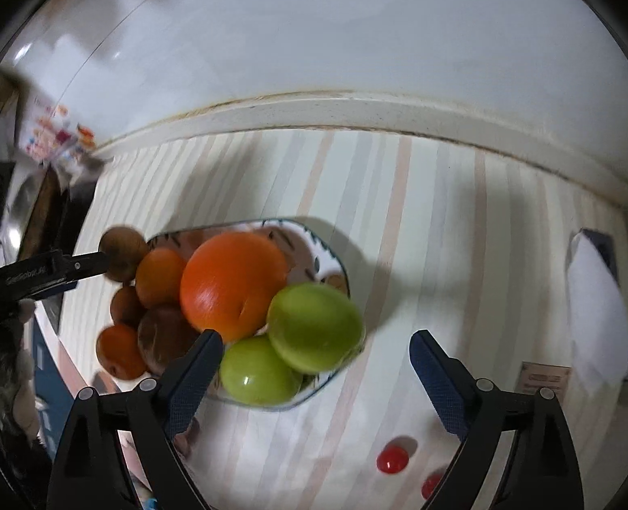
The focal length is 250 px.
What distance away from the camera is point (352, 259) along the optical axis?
0.686ft

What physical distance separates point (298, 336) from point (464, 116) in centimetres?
24.0

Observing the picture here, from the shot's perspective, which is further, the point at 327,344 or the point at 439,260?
the point at 439,260

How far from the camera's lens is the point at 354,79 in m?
0.198

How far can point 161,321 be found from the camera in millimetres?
174

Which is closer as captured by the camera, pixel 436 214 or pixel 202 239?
pixel 436 214

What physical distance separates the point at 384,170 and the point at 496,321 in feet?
0.561

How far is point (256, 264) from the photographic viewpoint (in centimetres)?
15.5

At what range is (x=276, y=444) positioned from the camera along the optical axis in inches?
6.90

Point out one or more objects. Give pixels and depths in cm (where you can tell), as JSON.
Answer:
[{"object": "patterned plate", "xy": [331, 254], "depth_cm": 18.4}, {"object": "wall ledge", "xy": [357, 110], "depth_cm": 22.4}, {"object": "white cloth", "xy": [597, 312]}]

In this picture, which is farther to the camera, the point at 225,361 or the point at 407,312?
the point at 407,312

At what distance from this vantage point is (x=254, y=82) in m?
0.225

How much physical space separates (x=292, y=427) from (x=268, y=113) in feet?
1.072

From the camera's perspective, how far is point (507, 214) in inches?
7.11

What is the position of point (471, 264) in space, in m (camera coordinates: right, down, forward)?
(0.131, 0.007, 0.180)

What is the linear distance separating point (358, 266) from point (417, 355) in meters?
0.113

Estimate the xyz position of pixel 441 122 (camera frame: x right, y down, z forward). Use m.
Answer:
(0.127, -0.133, 0.201)

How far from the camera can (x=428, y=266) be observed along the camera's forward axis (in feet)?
0.624
